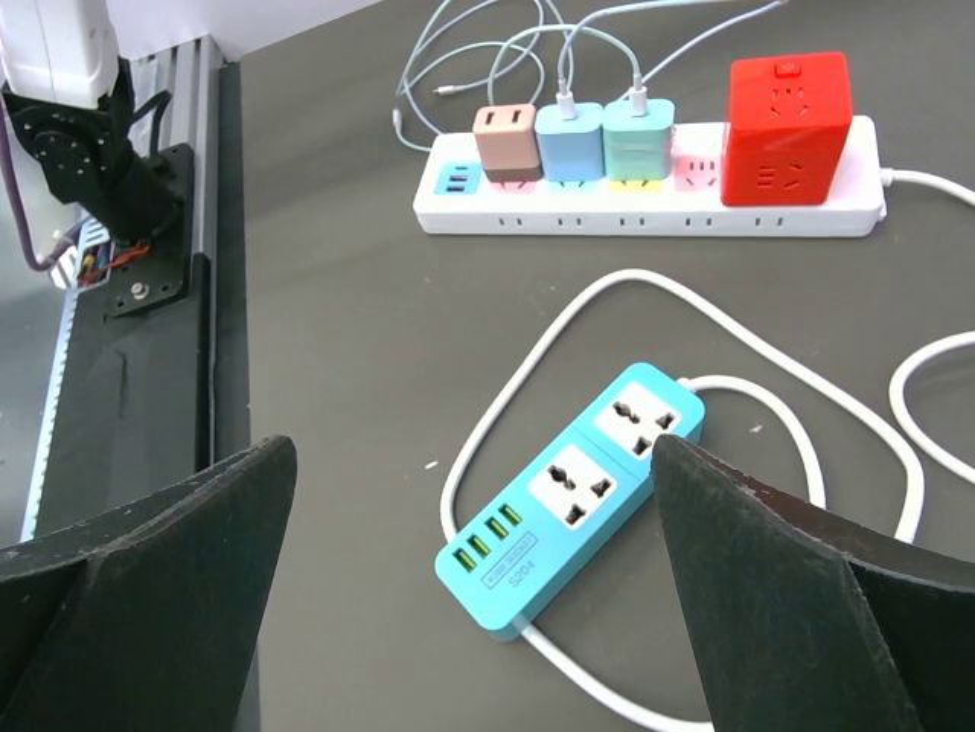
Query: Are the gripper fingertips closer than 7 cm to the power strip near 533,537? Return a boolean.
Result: False
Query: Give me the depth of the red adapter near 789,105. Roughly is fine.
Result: About 32 cm.
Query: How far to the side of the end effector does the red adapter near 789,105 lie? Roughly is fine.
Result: Right: 17 cm.
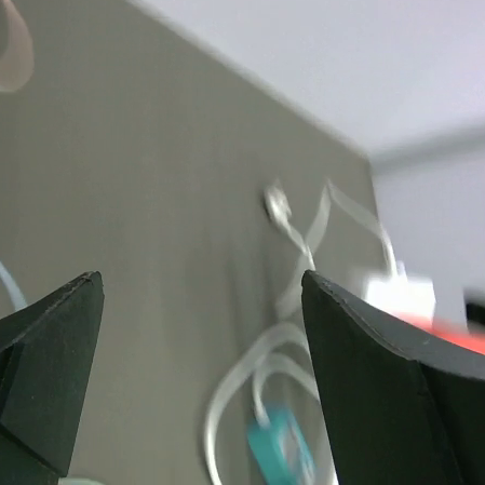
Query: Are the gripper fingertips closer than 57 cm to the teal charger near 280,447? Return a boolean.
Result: True
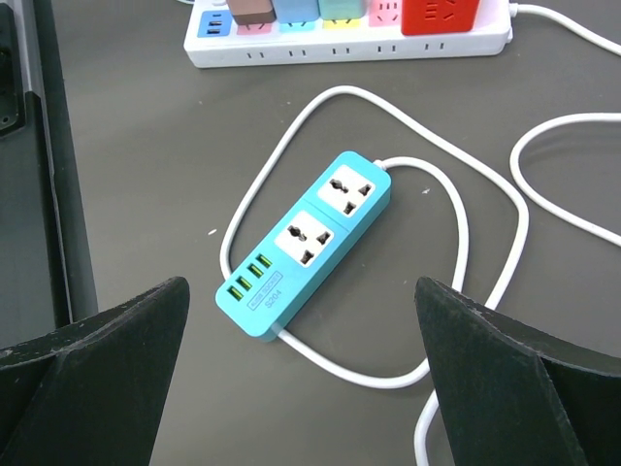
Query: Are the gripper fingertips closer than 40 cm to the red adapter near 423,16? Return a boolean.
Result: True
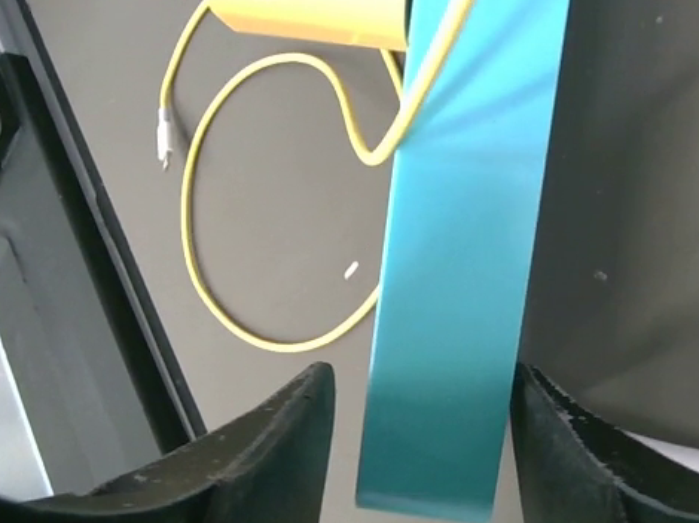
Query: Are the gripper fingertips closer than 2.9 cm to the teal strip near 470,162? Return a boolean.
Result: False
